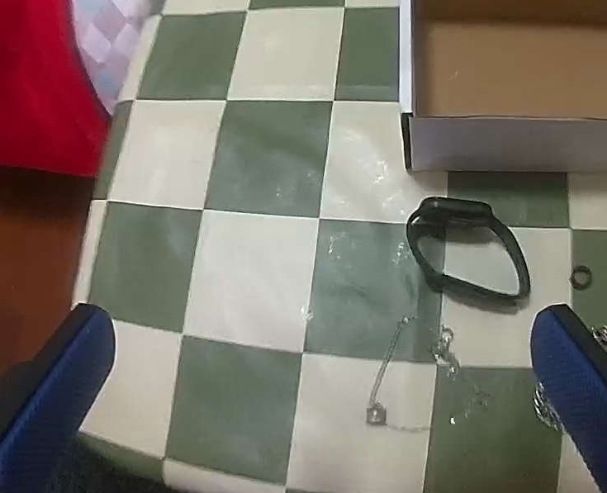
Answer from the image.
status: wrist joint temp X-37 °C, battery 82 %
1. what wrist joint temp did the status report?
The wrist joint temp was reported as X-37 °C.
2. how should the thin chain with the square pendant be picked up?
Grip it gently by the pendant and lift slowly so the thin chain doesn't snag or tangle.
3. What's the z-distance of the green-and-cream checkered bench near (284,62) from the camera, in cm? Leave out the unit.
33.9
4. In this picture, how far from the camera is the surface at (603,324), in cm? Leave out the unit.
25.3
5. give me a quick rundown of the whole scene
A table with a green and cream checkered covering has a black wristband, a small dark ring and some silver-coloured chains on its right side. Part of an open box with a brown interior is at the top right. Something bright red is at the top left, and gripper fingers show at both sides.
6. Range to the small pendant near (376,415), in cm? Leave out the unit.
27.1
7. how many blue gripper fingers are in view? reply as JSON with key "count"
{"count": 2}
